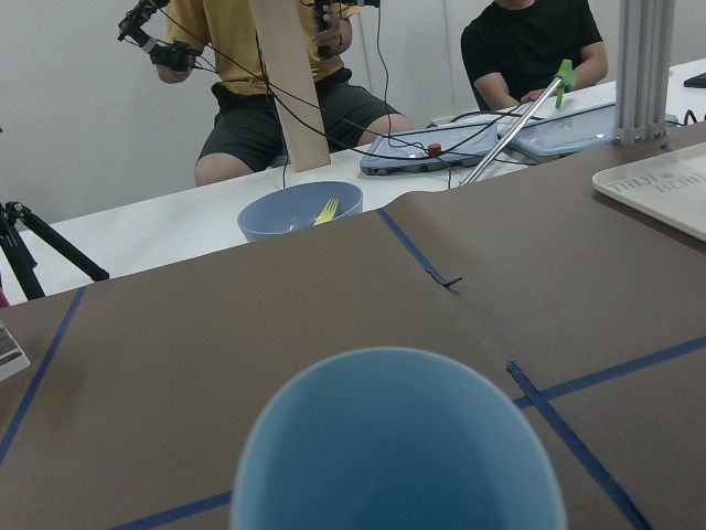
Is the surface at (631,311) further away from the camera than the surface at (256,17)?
nope
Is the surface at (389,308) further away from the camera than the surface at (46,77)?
nope
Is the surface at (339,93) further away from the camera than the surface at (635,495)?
yep
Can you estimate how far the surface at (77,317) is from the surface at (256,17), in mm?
796
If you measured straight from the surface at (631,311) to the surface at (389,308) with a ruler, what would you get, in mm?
205
